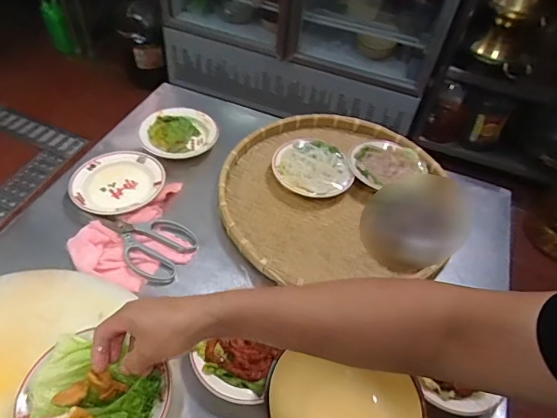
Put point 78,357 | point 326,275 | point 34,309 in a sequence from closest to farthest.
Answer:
1. point 78,357
2. point 34,309
3. point 326,275

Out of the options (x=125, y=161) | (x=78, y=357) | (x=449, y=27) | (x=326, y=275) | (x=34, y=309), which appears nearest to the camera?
(x=78, y=357)

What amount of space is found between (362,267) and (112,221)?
39.5 cm

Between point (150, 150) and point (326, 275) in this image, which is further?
point (150, 150)

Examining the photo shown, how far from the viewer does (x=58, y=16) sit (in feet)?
5.930

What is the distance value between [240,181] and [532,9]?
4.421ft

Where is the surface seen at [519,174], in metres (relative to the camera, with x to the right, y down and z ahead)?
(0.946, -0.137, 1.682)

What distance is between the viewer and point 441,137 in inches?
73.09

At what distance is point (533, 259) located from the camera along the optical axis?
173.9 cm

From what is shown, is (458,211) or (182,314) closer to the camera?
(182,314)

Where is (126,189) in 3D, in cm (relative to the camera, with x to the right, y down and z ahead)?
(-25.2, -3.2, 71.2)

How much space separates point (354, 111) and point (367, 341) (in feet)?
5.208

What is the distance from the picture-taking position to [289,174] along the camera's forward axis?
2.446ft

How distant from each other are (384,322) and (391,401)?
16.9 cm

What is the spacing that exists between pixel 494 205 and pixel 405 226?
0.511 feet

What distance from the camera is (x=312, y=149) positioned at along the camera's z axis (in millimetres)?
799

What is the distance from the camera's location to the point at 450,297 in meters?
0.345

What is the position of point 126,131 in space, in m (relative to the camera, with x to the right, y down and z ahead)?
(-0.328, -0.168, 0.925)

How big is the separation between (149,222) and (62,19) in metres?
1.580

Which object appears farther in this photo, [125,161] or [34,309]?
[125,161]

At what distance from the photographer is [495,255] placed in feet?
2.332

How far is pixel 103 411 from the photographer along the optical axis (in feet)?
1.404

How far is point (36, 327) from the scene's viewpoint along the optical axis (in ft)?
1.655
